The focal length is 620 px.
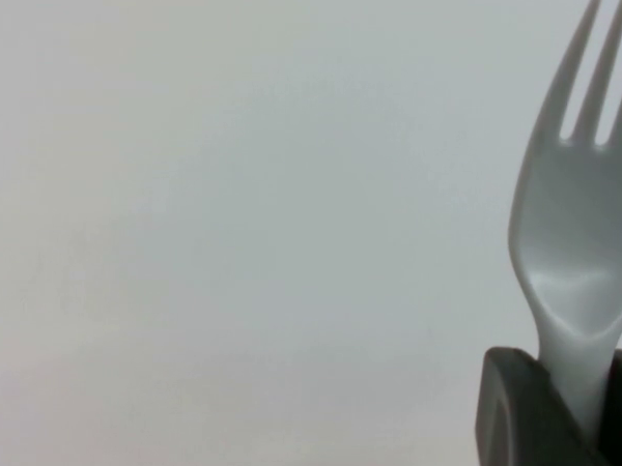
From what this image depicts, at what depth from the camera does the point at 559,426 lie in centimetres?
8.3

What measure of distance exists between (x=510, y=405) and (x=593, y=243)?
0.06 metres

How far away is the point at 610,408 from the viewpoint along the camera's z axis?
0.10m

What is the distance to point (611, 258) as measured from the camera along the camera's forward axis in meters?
0.13

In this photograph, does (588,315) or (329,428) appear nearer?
(588,315)

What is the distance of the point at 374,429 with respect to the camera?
0.934ft

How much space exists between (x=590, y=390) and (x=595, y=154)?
0.157 feet

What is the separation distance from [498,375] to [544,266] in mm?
38

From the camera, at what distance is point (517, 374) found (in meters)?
0.10

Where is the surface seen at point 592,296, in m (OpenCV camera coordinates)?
(0.057, 0.013, 0.128)

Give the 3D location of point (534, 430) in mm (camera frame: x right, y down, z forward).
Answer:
(29, 26, 81)

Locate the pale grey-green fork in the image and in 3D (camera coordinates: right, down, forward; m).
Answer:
(577,262), at (0.055, 0.006, 0.130)

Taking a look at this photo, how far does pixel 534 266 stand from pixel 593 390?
1.11 inches

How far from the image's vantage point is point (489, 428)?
0.344 feet

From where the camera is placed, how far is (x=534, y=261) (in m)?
0.13

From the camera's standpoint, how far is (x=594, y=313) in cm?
12.7
